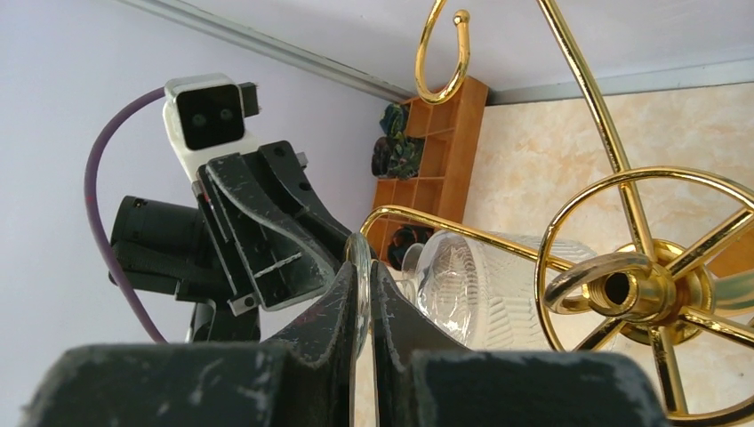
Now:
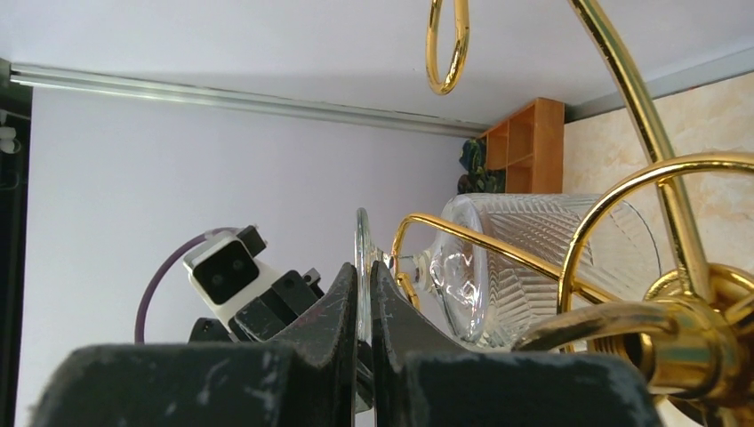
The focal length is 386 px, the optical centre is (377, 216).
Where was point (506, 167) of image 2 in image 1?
[425, 137]
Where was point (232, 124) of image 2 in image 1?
[134, 26]
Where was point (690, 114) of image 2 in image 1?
[592, 117]
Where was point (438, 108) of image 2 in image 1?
[371, 65]
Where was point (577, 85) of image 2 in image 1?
[505, 72]
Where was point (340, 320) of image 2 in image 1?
on the gripper
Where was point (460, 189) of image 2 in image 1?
[375, 151]
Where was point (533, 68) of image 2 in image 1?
[475, 45]
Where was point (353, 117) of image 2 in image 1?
[280, 54]
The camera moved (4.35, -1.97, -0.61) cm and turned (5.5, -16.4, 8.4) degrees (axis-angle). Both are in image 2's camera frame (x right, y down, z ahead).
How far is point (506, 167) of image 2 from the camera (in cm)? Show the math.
Match in image 1: (425, 137)
Lens distortion: small
Without the rotation = (425, 137) rotated by (-5.5, 16.4, -8.4) degrees = (532, 156)
Parallax in x = 532 − 506 = 26 px
Pixels from centre = 532 − 377 = 155 px
Depth = (focal length × move right − pixels from centre × move ahead) / parallax = (386 × 4.35 − 155 × (-0.61)) / 26 = (1679.1 − (-94.55)) / 26 = 1773.65 / 26 = 68.2 cm
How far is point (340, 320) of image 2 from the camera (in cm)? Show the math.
Match in image 1: it moves with the camera, so can't triangulate
Depth by eye ≈ 8.8 cm
